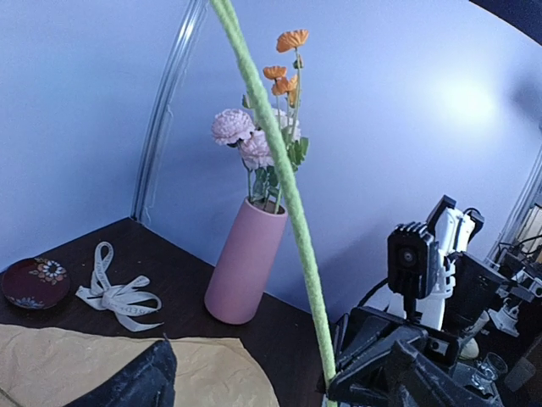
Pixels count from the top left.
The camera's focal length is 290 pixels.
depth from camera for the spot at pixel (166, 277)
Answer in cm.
64.4 centimeters

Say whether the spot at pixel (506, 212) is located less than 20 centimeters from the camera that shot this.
No

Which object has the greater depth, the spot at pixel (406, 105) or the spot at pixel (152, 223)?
The spot at pixel (152, 223)

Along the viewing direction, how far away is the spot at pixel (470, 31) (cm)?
49.4 centimeters

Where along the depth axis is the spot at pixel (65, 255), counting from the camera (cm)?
54.7 centimeters

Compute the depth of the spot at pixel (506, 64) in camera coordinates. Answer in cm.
48.6 centimeters

